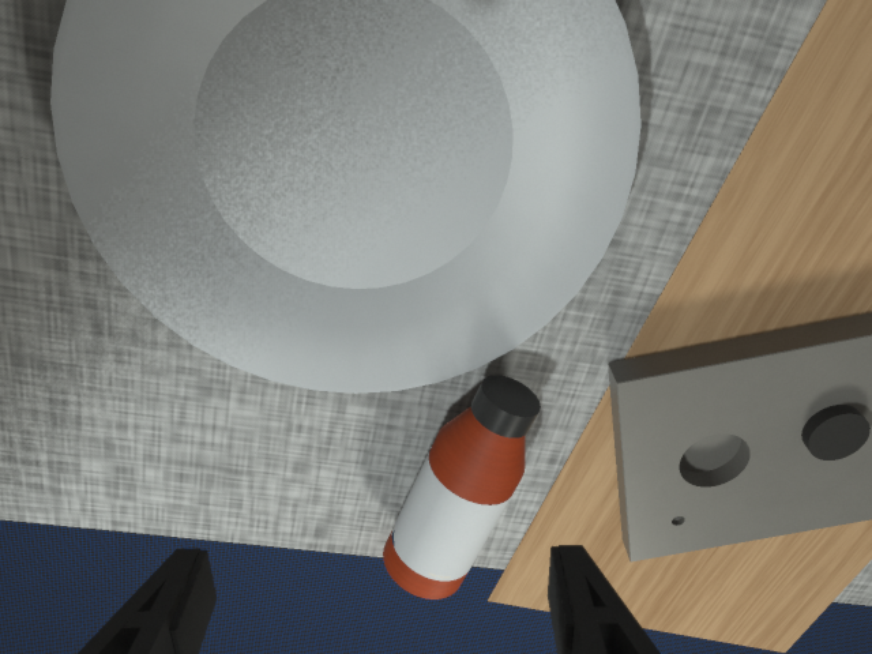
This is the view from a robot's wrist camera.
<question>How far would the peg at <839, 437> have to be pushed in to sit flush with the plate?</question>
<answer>7 mm</answer>
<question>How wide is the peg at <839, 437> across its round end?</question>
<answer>31 mm</answer>
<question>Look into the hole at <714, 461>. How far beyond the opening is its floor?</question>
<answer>12 mm</answer>
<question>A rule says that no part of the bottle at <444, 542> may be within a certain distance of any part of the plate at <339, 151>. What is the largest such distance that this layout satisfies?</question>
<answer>8 mm</answer>
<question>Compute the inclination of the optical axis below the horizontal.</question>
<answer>58°</answer>
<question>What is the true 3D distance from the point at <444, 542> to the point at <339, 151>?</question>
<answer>193 mm</answer>
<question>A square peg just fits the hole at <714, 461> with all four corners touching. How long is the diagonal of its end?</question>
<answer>37 mm</answer>
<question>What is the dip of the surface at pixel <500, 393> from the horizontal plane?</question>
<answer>90°</answer>
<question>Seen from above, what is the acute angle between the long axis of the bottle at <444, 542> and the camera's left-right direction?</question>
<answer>70°</answer>
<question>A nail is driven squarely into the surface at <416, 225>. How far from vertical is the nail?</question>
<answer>0°</answer>
